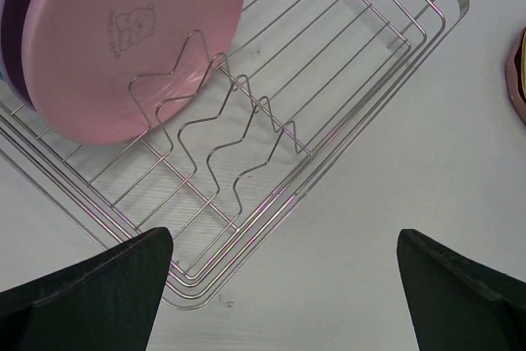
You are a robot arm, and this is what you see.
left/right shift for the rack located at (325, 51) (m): right 0.035
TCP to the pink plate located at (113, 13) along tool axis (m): 0.169
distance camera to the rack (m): 0.446
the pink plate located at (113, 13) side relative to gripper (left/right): left
